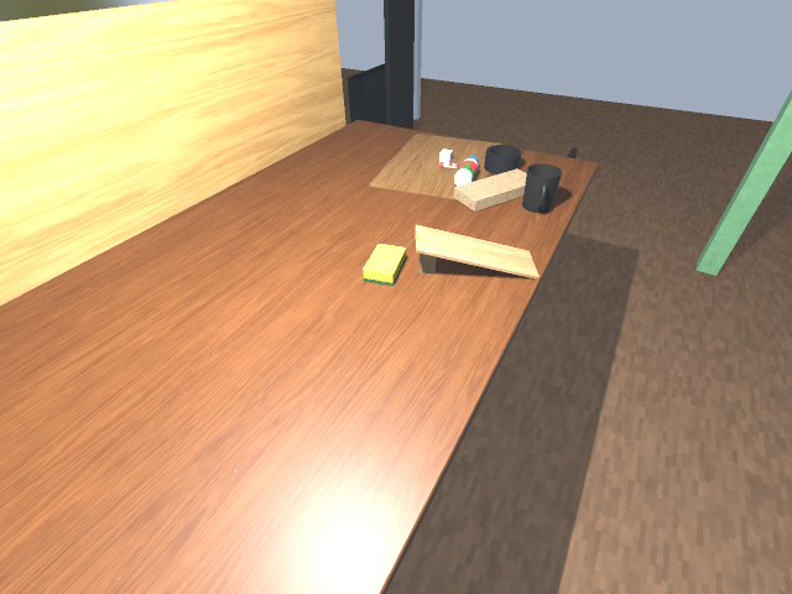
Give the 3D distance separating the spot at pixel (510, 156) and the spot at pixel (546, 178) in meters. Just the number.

0.23

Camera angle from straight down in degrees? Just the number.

50

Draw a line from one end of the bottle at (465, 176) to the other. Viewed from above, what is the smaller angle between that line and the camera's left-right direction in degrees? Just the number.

70

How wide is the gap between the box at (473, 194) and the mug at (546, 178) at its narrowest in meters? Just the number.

0.02

